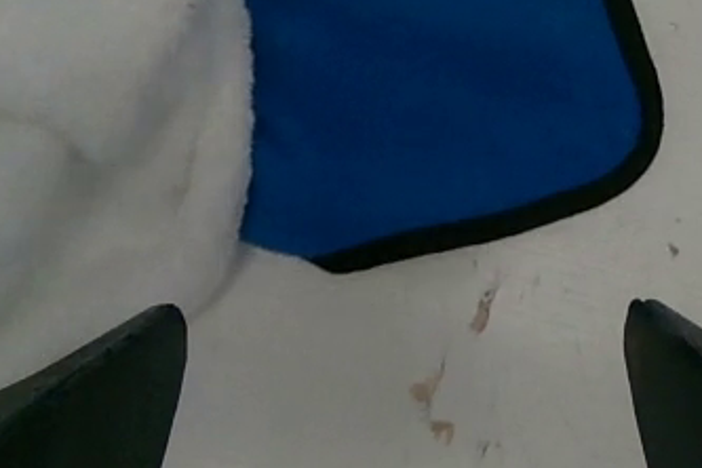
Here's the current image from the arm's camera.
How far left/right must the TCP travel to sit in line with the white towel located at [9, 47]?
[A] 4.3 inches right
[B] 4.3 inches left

B

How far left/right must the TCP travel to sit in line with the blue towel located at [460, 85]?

0.5 inches right

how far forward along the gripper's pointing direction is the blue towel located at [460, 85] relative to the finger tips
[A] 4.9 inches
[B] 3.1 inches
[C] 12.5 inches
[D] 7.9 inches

A

